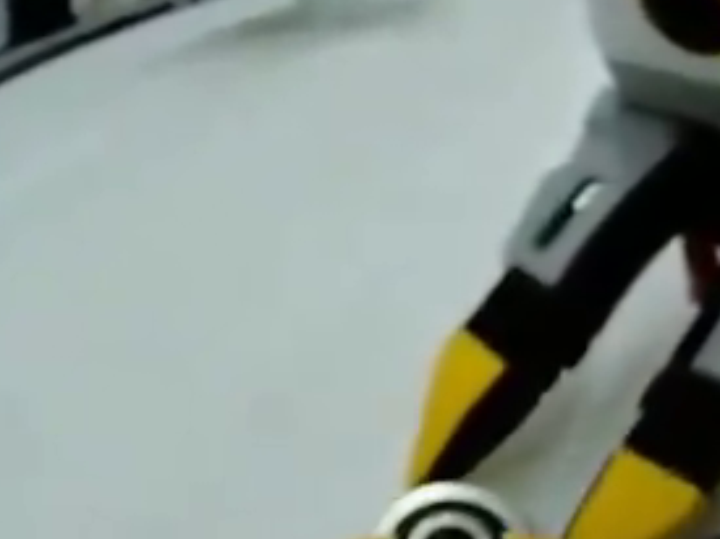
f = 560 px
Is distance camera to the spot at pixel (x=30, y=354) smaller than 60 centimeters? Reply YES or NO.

YES

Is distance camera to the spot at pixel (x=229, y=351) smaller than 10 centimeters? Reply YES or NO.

NO

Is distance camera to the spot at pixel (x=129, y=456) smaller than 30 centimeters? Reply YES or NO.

YES

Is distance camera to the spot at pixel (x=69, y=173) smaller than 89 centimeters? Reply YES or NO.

YES

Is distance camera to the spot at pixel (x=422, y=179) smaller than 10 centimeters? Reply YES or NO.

NO

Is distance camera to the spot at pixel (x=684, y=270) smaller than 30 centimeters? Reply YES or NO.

YES

